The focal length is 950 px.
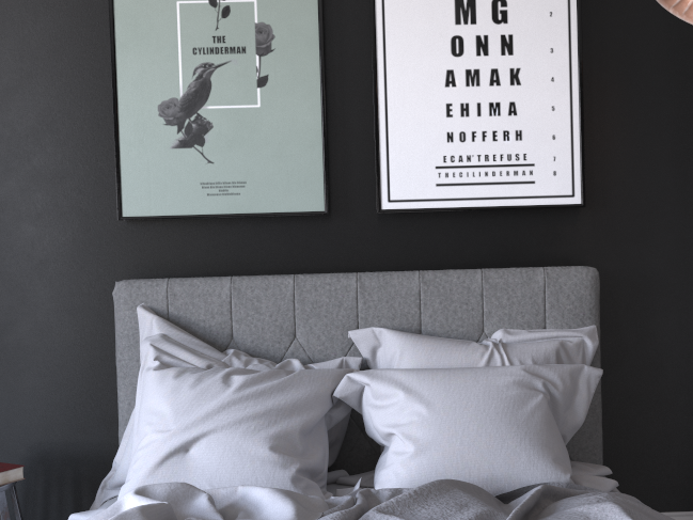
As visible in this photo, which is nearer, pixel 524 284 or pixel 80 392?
pixel 524 284

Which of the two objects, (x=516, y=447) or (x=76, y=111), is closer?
(x=516, y=447)

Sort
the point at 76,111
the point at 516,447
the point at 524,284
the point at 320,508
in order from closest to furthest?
the point at 320,508
the point at 516,447
the point at 524,284
the point at 76,111

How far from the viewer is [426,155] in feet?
11.7

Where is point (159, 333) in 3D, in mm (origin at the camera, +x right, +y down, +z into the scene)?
(-650, 258, 3358)

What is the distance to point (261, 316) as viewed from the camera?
11.4ft

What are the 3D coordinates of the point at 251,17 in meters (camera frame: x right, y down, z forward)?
(-0.35, -0.90, 3.58)

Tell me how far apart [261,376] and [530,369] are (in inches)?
34.5

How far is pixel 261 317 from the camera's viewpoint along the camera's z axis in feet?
11.4

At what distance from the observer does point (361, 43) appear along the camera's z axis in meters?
3.61

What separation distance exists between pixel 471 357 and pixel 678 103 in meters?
1.30

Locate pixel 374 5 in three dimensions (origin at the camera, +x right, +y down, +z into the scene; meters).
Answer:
(0.11, -0.95, 3.55)

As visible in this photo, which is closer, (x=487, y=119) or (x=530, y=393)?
(x=530, y=393)

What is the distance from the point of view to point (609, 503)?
2395 mm

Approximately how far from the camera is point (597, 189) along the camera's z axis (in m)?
3.58

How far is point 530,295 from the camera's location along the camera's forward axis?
3436mm

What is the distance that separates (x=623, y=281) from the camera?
3582mm

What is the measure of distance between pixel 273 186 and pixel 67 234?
808 mm

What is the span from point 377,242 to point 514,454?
3.64ft

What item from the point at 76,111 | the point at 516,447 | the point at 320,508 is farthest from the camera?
the point at 76,111

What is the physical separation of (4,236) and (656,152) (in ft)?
8.21

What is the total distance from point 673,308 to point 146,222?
204 cm

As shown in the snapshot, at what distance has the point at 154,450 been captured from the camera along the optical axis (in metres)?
2.92
